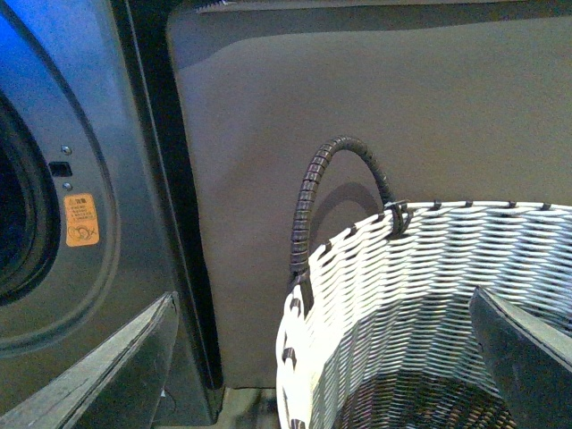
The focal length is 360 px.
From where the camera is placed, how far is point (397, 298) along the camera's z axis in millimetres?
392

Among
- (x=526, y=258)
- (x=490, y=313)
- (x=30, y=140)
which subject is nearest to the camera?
(x=490, y=313)

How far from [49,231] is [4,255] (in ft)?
0.277

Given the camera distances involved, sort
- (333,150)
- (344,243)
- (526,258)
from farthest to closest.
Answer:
(526,258) > (344,243) > (333,150)

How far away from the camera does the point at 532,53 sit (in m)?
0.294

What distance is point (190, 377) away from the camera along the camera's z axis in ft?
1.576

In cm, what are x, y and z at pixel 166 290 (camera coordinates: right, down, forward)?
(-13.6, 8.1, 40.4)

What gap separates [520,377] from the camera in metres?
0.077

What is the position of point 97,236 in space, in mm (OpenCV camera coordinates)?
(-199, 19, 373)

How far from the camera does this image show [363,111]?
320mm

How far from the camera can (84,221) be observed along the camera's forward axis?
0.365 metres

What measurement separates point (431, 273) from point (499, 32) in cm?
23.3

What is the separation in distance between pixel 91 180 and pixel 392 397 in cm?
45.0

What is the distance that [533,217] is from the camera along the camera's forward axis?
1.165ft

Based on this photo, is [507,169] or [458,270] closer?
[507,169]

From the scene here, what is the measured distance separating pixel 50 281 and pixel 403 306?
40.6 centimetres

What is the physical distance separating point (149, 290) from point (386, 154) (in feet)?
0.975

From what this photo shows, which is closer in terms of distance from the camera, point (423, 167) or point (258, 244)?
point (423, 167)

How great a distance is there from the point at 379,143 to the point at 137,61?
22.3 cm

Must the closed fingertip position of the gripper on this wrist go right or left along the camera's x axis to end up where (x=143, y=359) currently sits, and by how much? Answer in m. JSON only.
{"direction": "left", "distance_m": 0.040}

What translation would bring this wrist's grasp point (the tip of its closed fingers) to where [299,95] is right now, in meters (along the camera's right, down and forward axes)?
(0.004, -0.132, 0.214)

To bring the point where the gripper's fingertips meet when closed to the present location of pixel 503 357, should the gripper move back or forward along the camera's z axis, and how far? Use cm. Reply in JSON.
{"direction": "back", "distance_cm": 1.9}

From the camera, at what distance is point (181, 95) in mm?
320

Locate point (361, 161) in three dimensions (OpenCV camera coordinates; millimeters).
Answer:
(73, -56, 347)

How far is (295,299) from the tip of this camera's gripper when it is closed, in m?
0.126

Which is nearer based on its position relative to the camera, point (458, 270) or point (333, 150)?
point (333, 150)

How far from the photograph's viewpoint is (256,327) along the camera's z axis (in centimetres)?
46.3
